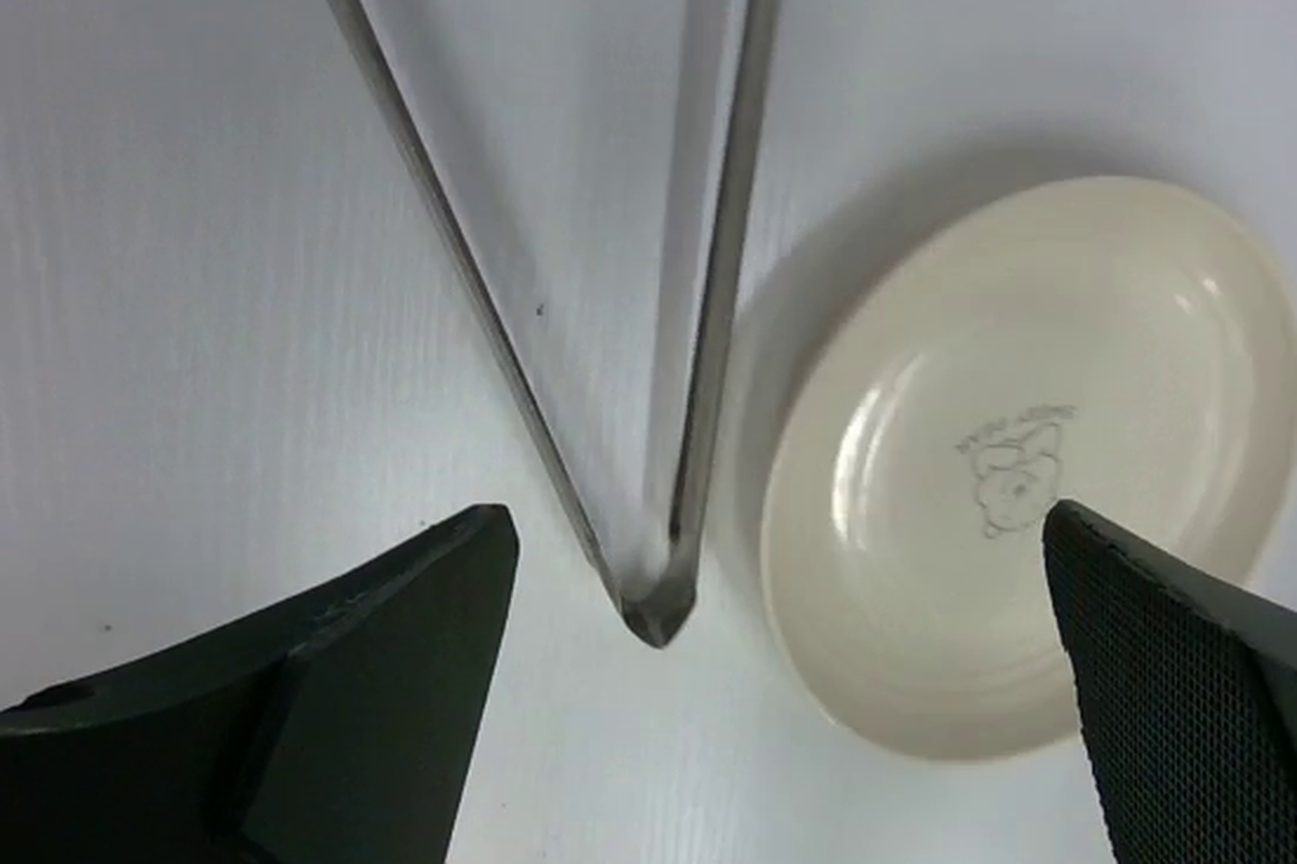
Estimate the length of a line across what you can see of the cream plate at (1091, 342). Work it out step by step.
True size ≈ 19.3 cm
Edges: (793, 662), (1265, 254)
Apparent size = √((1265 − 793)² + (662 − 254)²) = 624 px
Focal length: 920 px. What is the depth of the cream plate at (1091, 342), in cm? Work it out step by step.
Distance from the camera = focal length × true size / apparent size = 920 × 19.3 / 624 = 28.5 cm
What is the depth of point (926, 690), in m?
0.32
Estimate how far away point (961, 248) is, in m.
0.26
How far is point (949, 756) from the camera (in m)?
0.31
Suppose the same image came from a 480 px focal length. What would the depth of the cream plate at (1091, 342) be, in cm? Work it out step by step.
Distance from the camera = focal length × true size / apparent size = 480 × 19.3 / 624 = 14.8 cm
